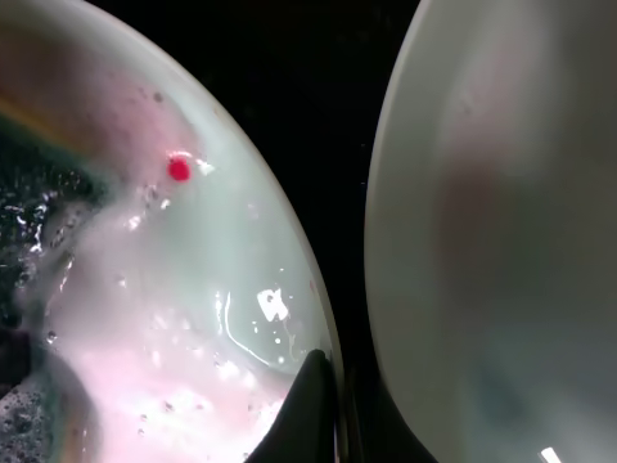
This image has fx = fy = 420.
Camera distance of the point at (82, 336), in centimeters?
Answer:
About 11.7 centimetres.
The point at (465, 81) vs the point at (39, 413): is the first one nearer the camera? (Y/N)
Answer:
Y.
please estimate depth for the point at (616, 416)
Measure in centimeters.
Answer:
About 9.0 centimetres.
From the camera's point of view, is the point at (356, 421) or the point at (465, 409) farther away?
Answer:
The point at (465, 409).
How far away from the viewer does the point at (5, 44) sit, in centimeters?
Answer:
About 10.5 centimetres.
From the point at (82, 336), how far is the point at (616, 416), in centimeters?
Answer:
About 13.5 centimetres.
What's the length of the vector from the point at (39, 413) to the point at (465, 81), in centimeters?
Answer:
About 14.0 centimetres.
